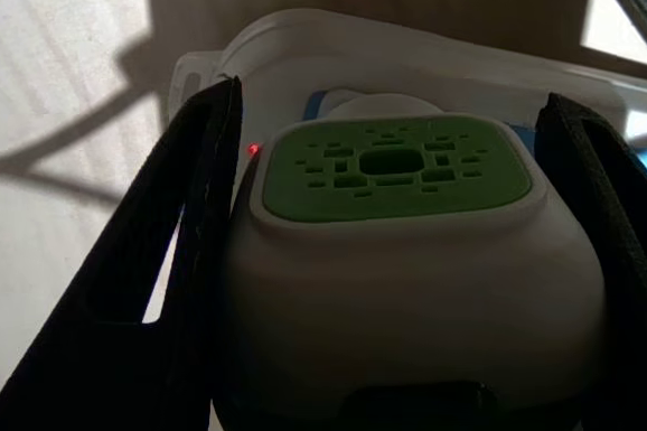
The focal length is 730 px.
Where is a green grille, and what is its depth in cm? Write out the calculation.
Location: (397, 166)
Edge pixels: (266, 174), (521, 162)
Size in pixels = sqrt((521 - 266)^2 + (174 - 162)^2) = 255 px
Real size ≈ 3.5 cm
Distance = focal length * real size / size in pixels = 730 * 3.5 / 255 = 10.0 cm
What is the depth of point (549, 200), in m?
0.094
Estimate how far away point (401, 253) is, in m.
0.086
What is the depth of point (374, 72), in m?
0.202
